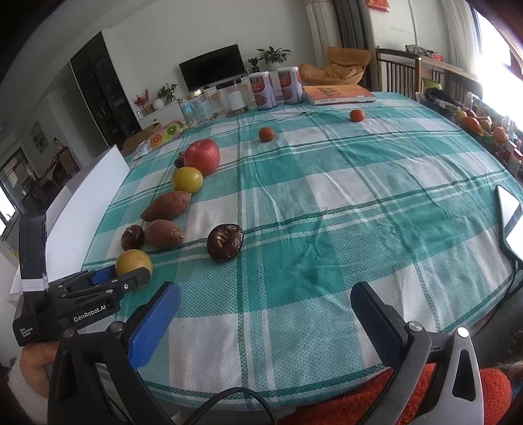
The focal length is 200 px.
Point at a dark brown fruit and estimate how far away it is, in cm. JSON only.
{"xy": [226, 238], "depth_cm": 20.7}
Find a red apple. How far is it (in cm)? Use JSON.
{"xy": [202, 155], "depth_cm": 30.9}
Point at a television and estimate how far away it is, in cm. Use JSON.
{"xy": [200, 71], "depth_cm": 210.7}
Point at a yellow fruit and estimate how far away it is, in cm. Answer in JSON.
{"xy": [188, 179], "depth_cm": 28.6}
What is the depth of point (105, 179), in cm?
37.4
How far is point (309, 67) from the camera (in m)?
1.58
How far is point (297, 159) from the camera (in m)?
0.32
